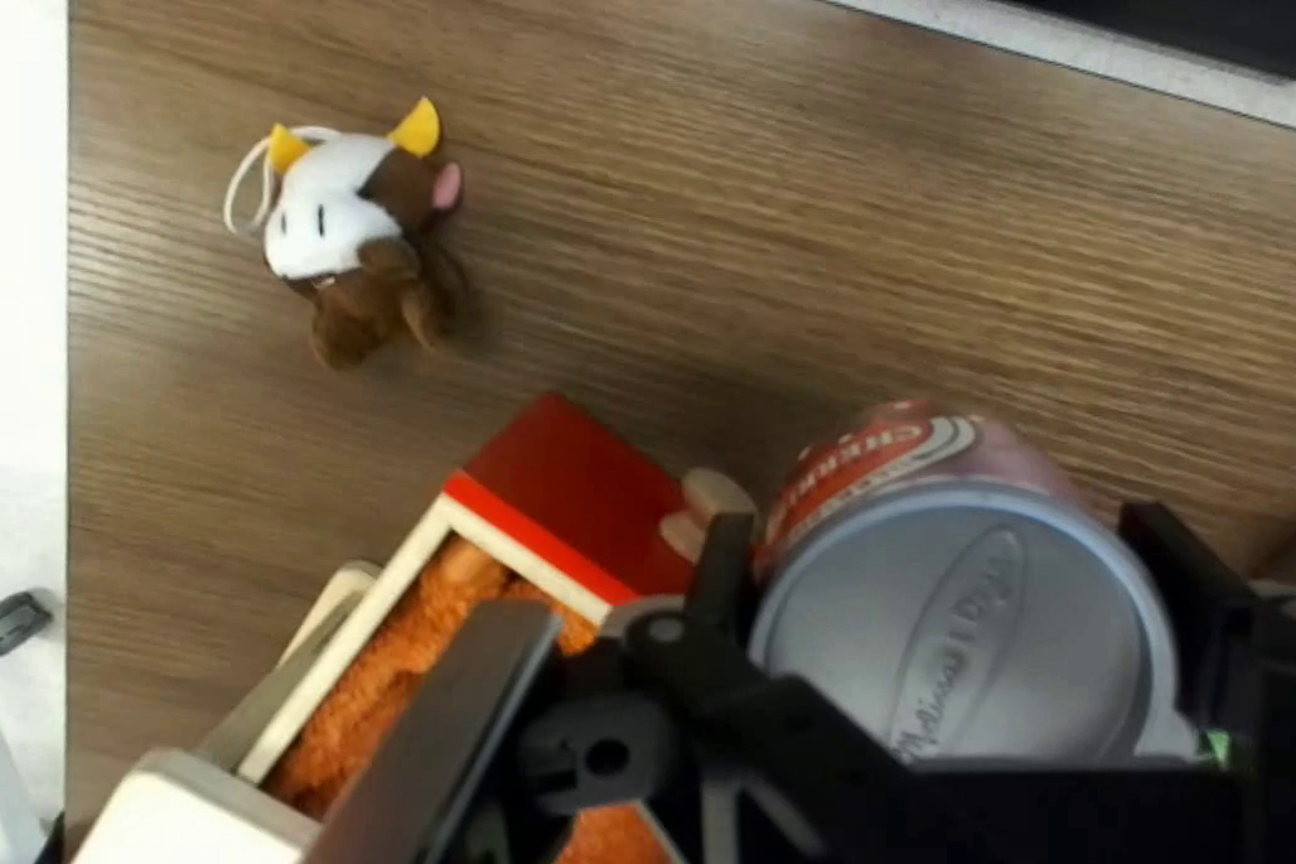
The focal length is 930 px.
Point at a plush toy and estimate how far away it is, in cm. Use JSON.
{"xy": [357, 206], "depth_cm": 25.3}
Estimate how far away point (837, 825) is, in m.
0.078
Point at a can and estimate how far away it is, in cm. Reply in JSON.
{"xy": [962, 607], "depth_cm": 14.8}
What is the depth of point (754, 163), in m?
0.274
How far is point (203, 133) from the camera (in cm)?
27.9
